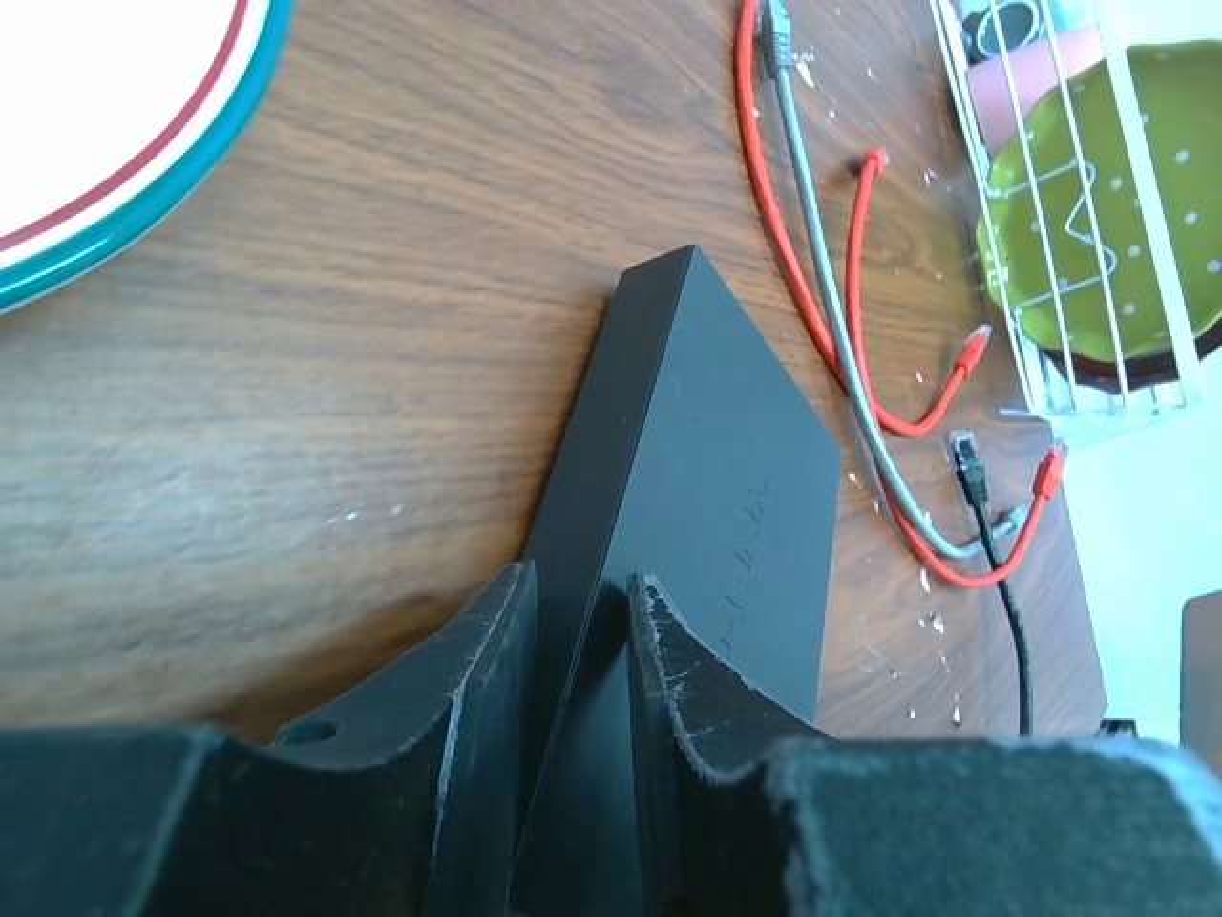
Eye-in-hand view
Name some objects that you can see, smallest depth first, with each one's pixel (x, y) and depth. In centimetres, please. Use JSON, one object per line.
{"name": "white plate with teal rim", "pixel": [113, 111], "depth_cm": 10.3}
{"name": "green polka dot bowl", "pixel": [1177, 86], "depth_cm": 45.5}
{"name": "white wire dish rack", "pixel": [1077, 241], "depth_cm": 49.8}
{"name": "pink cup", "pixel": [1032, 65], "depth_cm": 54.5}

